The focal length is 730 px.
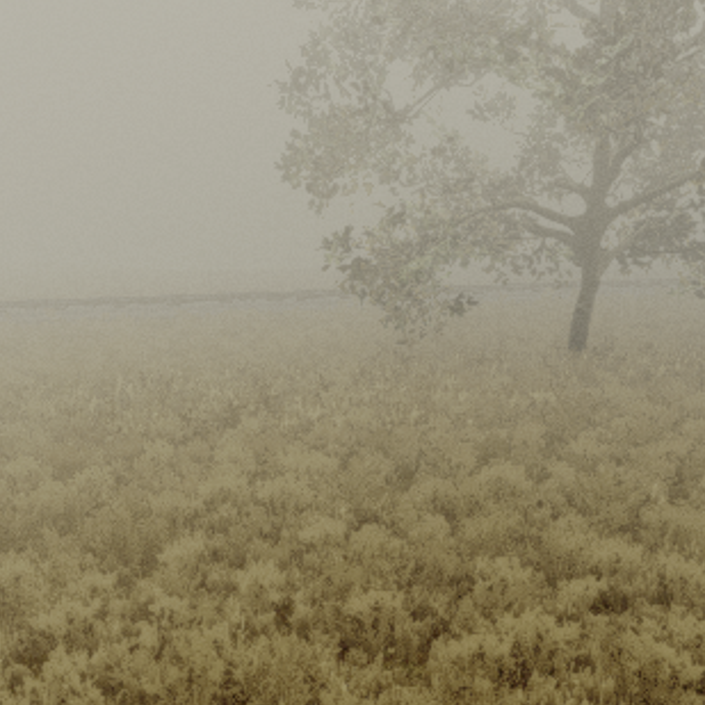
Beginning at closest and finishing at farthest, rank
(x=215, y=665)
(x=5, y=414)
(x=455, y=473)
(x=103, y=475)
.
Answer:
(x=215, y=665) → (x=103, y=475) → (x=455, y=473) → (x=5, y=414)

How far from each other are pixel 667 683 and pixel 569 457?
203 inches

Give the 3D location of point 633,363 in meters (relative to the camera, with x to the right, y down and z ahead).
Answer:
(6.21, 0.33, 17.22)

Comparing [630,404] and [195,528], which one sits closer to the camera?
[195,528]

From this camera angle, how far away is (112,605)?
6180 mm

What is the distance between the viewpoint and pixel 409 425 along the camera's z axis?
1237 centimetres

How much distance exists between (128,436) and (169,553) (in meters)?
4.41

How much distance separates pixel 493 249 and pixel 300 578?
1493 centimetres

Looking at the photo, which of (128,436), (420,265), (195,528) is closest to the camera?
(195,528)

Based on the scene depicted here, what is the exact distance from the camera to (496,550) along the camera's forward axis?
25.4 feet

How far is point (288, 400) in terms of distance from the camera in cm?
1387

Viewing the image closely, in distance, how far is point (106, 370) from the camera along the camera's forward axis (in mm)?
15277

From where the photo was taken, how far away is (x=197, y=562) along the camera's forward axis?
24.0 feet

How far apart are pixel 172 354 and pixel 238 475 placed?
10.0 meters

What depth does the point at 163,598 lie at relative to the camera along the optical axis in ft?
20.3

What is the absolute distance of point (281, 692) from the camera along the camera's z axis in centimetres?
518

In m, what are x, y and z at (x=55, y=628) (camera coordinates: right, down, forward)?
(-2.43, 2.26, 5.59)

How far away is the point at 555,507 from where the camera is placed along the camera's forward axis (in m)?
9.48

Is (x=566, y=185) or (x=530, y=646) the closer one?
(x=530, y=646)

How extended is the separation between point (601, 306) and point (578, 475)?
2292cm

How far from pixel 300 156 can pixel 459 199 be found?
6287 mm

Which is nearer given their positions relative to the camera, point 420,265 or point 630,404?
point 630,404
